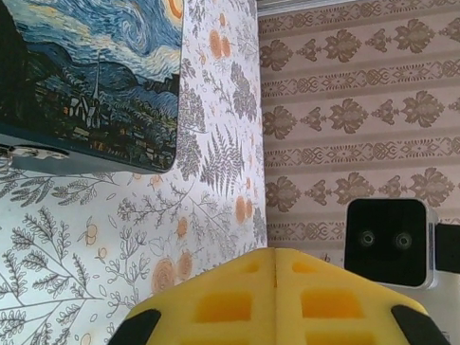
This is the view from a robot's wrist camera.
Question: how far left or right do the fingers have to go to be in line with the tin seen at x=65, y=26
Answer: left: 3 inches

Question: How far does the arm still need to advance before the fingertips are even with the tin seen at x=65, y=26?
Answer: around 3 inches

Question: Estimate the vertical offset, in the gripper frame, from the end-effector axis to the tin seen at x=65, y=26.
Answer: up: 2 inches

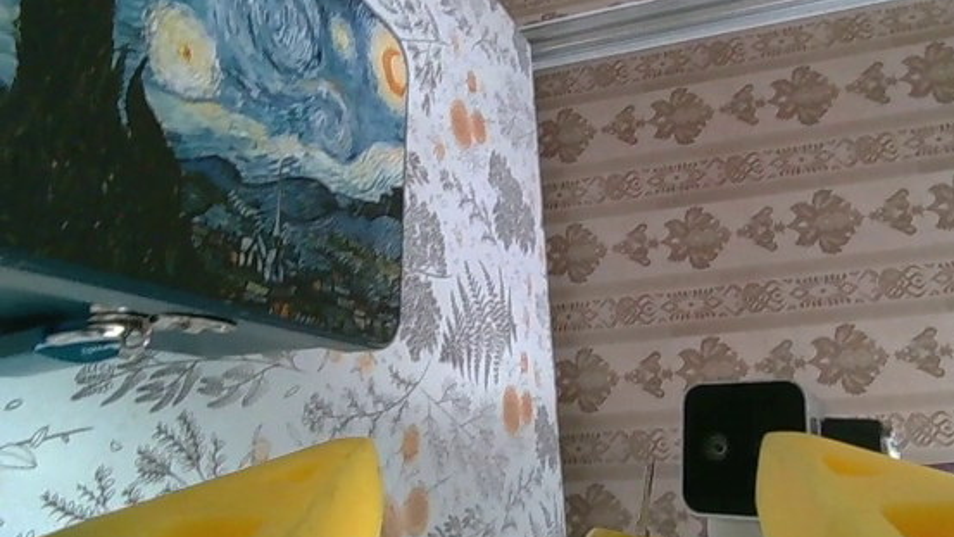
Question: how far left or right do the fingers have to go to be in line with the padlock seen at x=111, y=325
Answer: left: 5 inches

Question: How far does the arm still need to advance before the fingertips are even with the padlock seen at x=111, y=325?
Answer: around 3 inches

